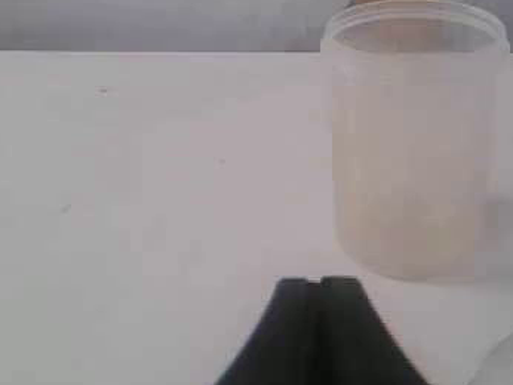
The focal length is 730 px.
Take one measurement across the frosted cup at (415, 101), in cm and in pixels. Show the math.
Physical size ≈ 16.0 cm
Endpoints: (415, 0), (415, 279)
Size in the image = 279 − 0 = 279 px
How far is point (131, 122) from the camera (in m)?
0.60
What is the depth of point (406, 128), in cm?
36.1
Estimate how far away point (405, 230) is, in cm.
39.9
